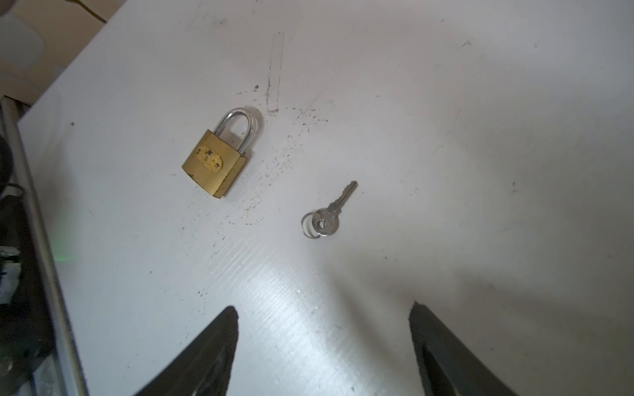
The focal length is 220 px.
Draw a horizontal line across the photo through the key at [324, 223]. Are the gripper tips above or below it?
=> below
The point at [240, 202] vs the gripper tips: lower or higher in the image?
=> higher
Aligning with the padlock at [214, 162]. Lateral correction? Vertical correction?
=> left 0.088 metres, up 0.026 metres
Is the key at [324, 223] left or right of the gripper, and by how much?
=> right 0.002 metres
